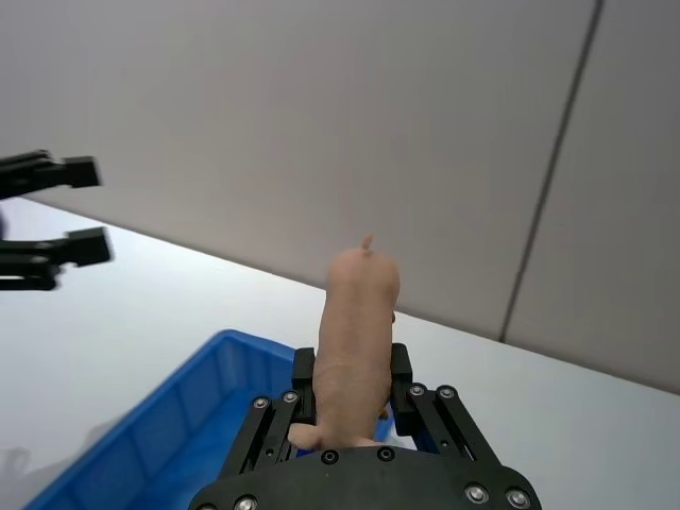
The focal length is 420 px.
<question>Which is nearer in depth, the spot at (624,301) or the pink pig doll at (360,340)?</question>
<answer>pink pig doll at (360,340)</answer>
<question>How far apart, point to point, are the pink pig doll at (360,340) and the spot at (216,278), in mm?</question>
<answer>465</answer>
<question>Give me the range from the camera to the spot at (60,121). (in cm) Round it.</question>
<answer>65</answer>
